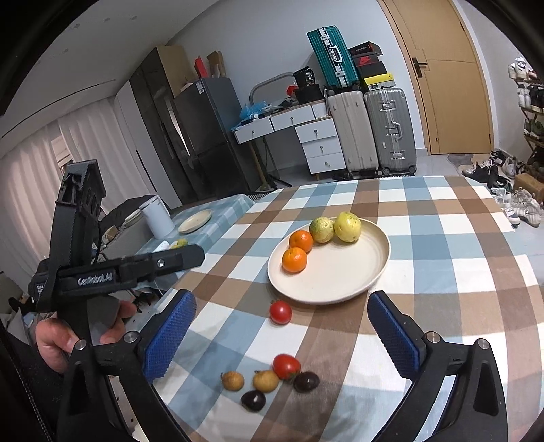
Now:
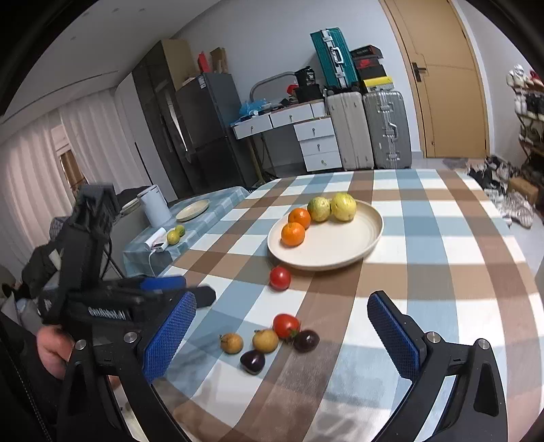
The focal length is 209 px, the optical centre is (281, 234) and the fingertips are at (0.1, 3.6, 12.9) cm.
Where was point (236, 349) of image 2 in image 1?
[237, 387]
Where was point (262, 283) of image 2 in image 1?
[263, 315]
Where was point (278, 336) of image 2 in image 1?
[278, 377]
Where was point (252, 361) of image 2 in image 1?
[253, 400]
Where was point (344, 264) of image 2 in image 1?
[347, 298]
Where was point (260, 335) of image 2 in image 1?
[260, 377]
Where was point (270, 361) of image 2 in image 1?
[271, 400]
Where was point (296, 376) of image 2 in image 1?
[296, 416]
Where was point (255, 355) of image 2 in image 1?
[256, 395]
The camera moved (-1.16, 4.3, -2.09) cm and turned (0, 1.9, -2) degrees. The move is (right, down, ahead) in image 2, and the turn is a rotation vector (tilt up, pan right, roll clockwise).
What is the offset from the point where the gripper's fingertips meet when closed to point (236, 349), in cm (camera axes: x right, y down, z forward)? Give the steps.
Same point in image 1: (237, 387)
Lens distortion: too large to triangulate
Depth ≈ 21.0 cm
Right of the camera ≈ -5.2 cm
Down from the camera ≈ 13.2 cm
From the fingertips = (right, down, depth) − fingertips = (-5.2, 13.2, 21.0) − (0.1, 3.6, 12.9) = (-5.3, 9.6, 8.1) cm
Between the fingers? no
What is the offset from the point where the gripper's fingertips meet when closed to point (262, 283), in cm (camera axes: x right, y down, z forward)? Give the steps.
Same point in image 1: (263, 315)
Lens distortion: too large to triangulate
Depth ≈ 31.1 cm
Right of the camera = (x − centre x) × depth / focal length = (262 − 281) × 31.1 / 209 = -2.8 cm
Down from the camera = (y − centre y) × depth / focal length = (283 − 234) × 31.1 / 209 = 7.3 cm
From the fingertips = (right, down, depth) − fingertips = (-2.8, 7.3, 31.1) − (0.1, 3.6, 12.9) = (-2.9, 3.7, 18.2) cm
Between the fingers? no
